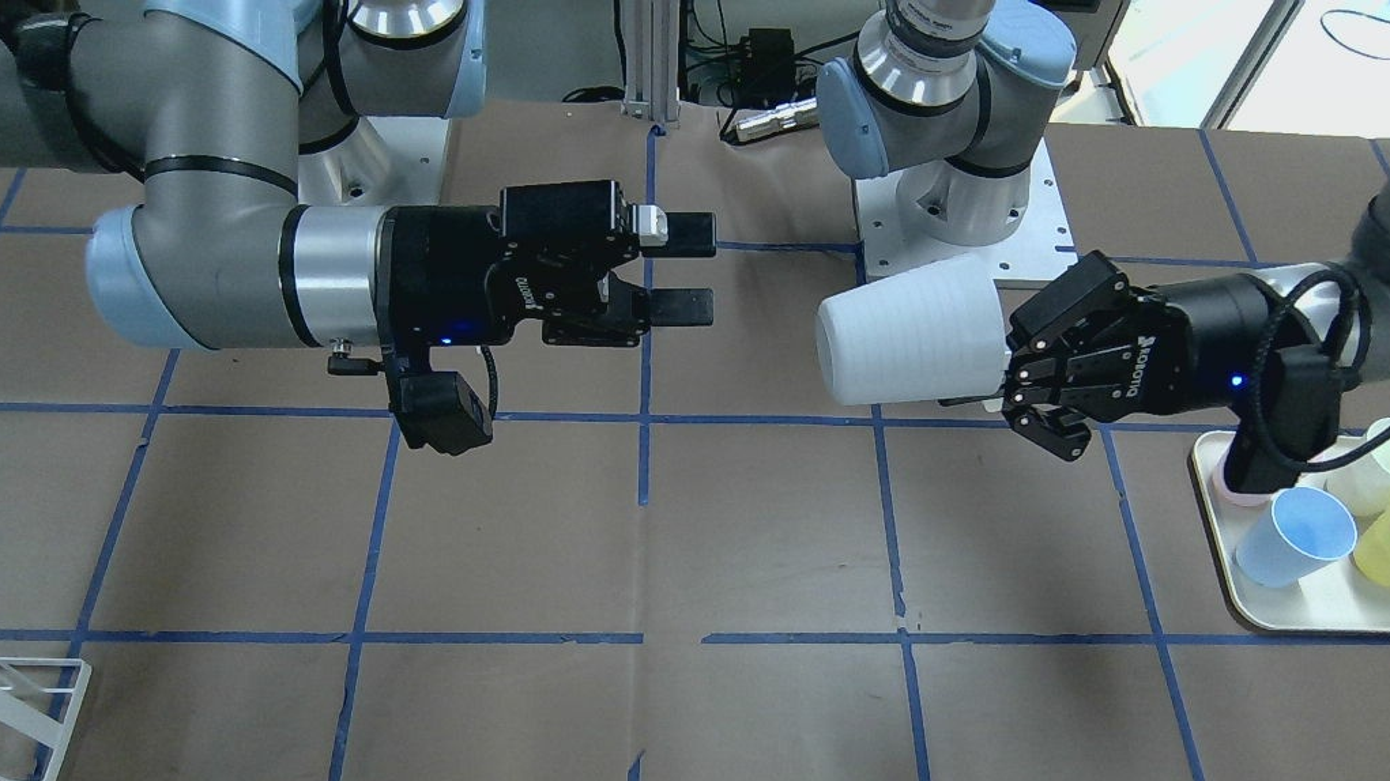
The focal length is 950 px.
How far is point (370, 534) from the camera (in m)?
0.896
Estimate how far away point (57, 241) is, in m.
1.051
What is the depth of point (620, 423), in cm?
96.7
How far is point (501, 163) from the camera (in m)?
1.150
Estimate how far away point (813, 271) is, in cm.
108.3
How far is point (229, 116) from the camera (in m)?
0.490
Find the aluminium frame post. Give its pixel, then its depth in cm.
(650, 27), 109.0 cm
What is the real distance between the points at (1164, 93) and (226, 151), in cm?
261.3
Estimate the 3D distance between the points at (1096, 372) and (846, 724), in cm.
40.4
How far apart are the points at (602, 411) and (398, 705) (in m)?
0.348
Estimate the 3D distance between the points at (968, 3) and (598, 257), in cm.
50.0
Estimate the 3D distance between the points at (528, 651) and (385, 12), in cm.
59.8
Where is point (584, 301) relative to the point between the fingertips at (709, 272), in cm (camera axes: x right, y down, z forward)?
-7.0, 1.5, 0.6
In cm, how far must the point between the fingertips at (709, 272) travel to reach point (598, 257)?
7.4
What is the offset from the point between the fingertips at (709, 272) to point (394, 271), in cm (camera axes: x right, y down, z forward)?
-16.1, 0.9, -3.9
